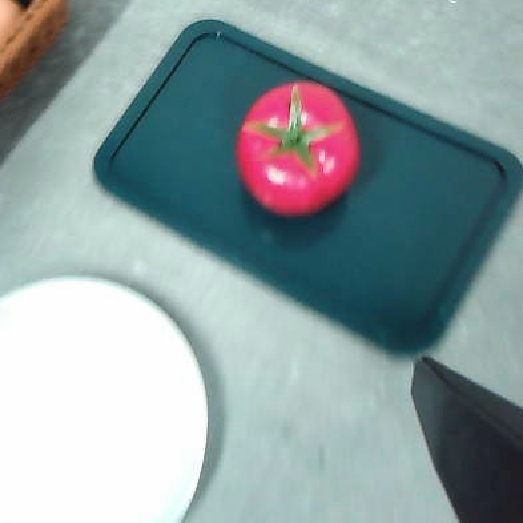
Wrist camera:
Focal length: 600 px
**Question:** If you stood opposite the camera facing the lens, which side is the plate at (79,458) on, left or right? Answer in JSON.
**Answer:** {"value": "right"}

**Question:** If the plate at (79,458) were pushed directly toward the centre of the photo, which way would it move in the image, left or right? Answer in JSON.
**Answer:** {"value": "right"}

